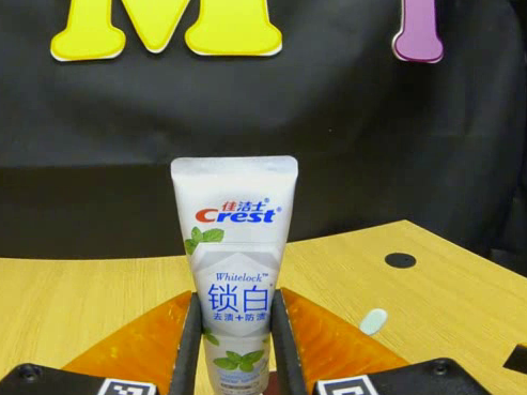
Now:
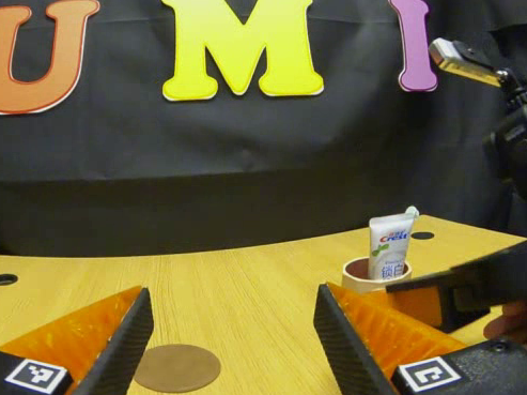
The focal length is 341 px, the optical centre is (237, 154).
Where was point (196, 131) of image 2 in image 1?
[93, 104]
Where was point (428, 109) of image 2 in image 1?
[427, 87]
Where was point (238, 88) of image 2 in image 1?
[155, 43]
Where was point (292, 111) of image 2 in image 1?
[234, 79]
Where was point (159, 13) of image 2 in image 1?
out of view
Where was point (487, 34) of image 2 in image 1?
[507, 4]
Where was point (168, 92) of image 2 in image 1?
[57, 49]
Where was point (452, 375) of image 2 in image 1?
on the gripper
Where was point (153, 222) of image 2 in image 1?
[39, 224]
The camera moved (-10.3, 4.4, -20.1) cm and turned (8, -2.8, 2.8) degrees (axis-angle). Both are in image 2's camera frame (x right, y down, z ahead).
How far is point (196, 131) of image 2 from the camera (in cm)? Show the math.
Same point in image 1: (93, 104)
Lens distortion: too large to triangulate
Depth ≈ 64.7 cm
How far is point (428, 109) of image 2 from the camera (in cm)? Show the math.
Same point in image 1: (427, 87)
Lens distortion: too large to triangulate
Depth ≈ 75.6 cm
